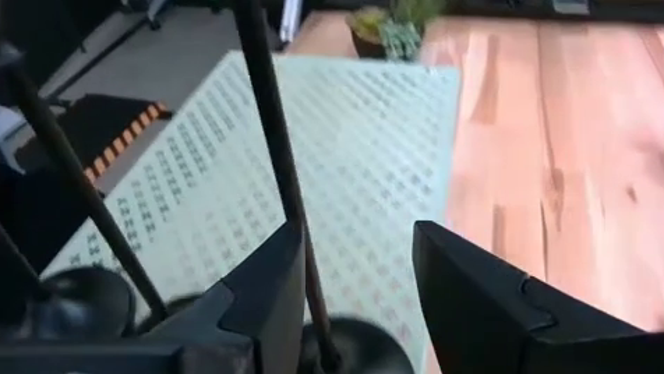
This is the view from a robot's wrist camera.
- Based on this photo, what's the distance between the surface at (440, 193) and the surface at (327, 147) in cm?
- 8.6 centimetres.
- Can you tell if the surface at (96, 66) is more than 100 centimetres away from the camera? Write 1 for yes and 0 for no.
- 1
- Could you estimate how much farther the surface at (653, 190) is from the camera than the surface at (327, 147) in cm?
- 12.5 centimetres.
